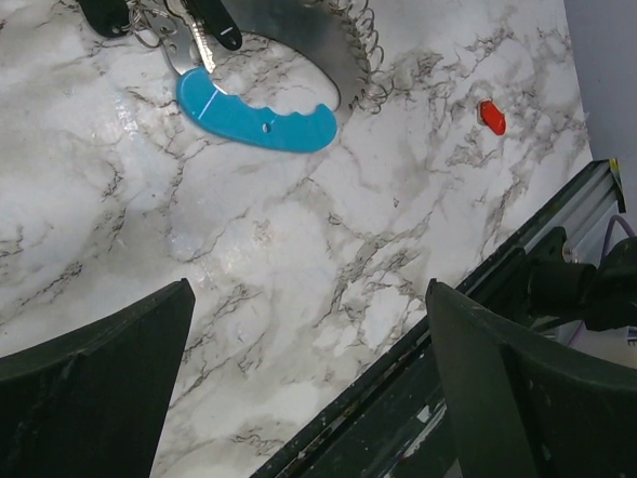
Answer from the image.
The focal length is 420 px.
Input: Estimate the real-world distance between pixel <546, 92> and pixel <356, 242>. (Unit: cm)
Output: 36.9 centimeters.
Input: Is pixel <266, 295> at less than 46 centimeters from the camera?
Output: Yes.
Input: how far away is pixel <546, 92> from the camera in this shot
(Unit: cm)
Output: 52.1 centimeters.
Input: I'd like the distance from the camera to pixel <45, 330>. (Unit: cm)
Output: 20.9 centimeters.
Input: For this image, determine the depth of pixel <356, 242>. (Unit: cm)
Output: 33.2 centimeters.
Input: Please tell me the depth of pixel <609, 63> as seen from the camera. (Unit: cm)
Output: 58.8 centimeters.
